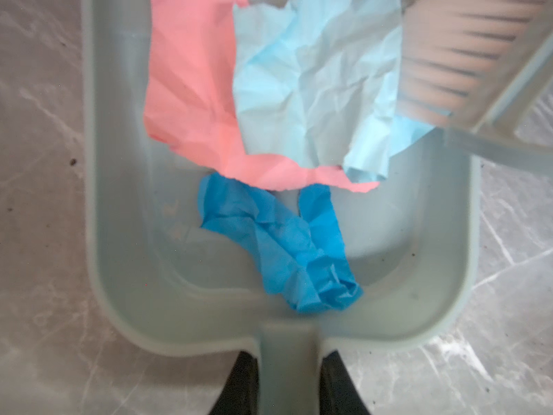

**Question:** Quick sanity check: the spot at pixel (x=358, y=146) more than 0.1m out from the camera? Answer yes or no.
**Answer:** no

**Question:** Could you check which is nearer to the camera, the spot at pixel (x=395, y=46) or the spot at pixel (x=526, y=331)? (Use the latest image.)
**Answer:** the spot at pixel (x=395, y=46)

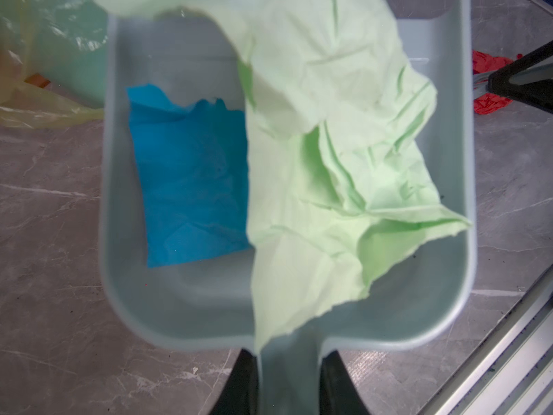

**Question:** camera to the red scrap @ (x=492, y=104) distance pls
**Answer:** 0.301m

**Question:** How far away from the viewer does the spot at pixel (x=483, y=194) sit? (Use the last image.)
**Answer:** 0.294m

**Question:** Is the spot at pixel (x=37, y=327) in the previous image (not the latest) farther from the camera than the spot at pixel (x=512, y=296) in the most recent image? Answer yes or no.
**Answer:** no

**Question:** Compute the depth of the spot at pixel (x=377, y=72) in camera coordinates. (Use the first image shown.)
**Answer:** 0.062m

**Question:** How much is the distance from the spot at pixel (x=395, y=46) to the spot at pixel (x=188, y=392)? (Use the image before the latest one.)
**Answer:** 0.142m

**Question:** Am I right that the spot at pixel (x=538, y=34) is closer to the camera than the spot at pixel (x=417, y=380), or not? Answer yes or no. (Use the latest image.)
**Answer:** no

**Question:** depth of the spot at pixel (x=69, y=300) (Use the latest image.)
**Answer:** 0.342m

